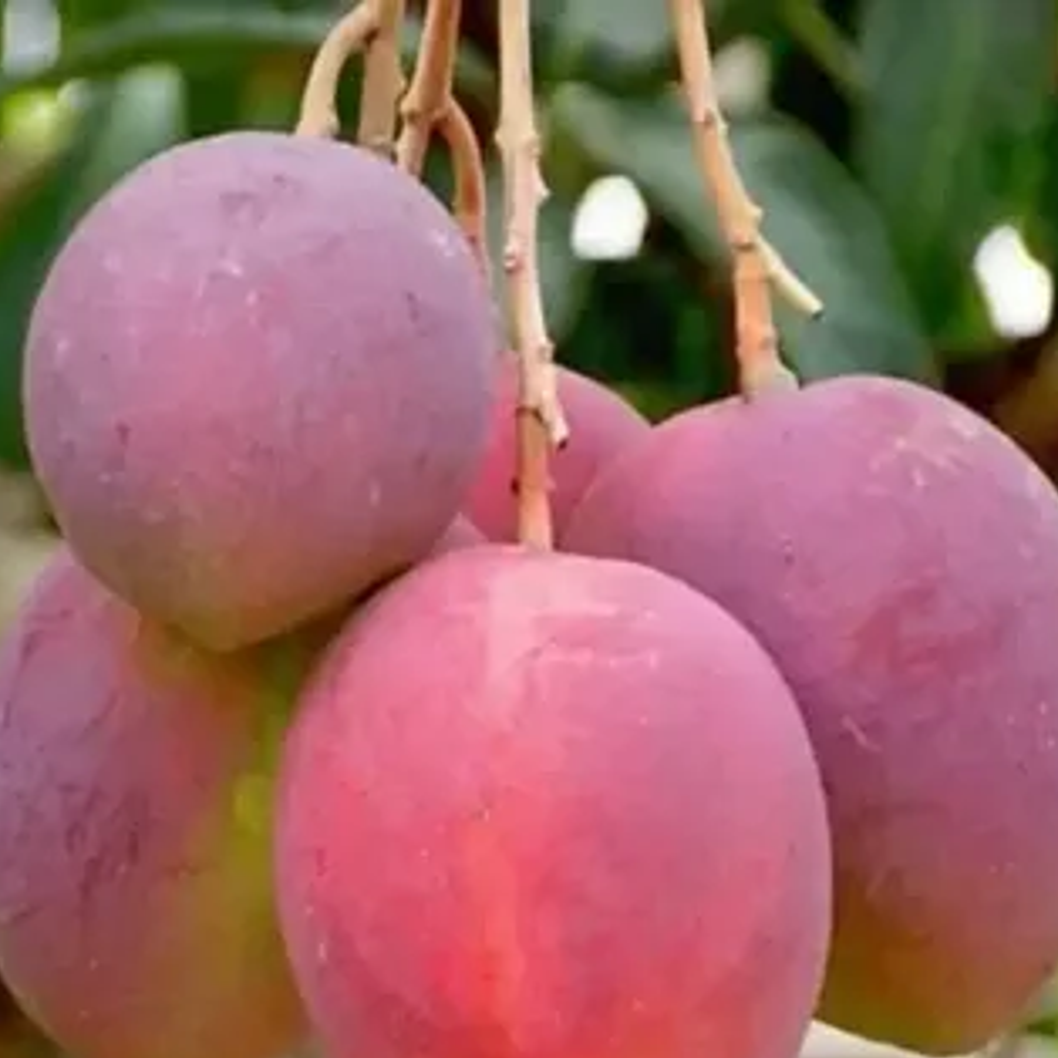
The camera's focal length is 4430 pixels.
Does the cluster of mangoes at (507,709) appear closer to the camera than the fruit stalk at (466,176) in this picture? yep
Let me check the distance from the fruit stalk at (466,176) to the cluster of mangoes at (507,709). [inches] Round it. roughly 6 inches
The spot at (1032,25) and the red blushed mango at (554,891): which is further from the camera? the spot at (1032,25)
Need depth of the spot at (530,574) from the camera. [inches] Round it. roughly 27 inches
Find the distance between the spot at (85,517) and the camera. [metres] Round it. roughly 0.70 metres
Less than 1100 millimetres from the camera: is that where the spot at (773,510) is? yep
